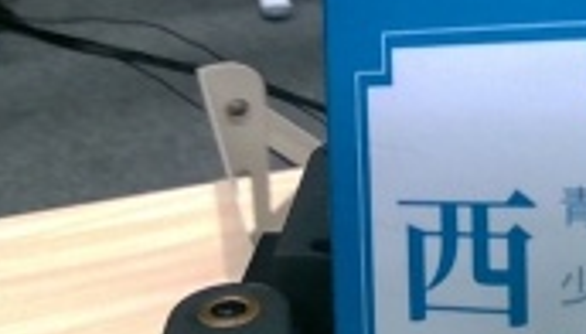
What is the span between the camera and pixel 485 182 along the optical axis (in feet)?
0.216

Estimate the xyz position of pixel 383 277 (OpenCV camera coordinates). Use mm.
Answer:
(9, 11, 71)

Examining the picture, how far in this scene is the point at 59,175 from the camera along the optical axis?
138.6 centimetres

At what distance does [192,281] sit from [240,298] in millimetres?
355

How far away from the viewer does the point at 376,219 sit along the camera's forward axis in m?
0.070

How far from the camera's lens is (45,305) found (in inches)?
16.50

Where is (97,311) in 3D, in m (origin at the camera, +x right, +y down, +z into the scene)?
(-0.101, 0.077, 0.415)

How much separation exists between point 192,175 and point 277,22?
53.2cm

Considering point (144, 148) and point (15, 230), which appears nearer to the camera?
point (15, 230)

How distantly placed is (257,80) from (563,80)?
241 millimetres

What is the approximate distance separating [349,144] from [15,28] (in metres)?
1.771

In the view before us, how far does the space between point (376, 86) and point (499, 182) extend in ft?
0.047

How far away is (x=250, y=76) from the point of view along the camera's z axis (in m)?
0.297

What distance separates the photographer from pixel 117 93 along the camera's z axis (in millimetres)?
1554

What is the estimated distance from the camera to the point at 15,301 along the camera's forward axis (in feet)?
1.387

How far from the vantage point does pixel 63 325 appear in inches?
16.10

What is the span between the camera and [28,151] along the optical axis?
4.712 ft

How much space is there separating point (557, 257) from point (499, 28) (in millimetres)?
21

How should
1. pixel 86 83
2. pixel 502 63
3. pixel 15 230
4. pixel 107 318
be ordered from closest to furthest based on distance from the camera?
pixel 502 63, pixel 107 318, pixel 15 230, pixel 86 83

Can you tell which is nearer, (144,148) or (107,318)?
(107,318)

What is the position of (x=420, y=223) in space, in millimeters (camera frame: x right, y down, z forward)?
(12, 5, 69)

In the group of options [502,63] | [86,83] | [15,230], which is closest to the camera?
[502,63]

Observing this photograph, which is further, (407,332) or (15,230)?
(15,230)
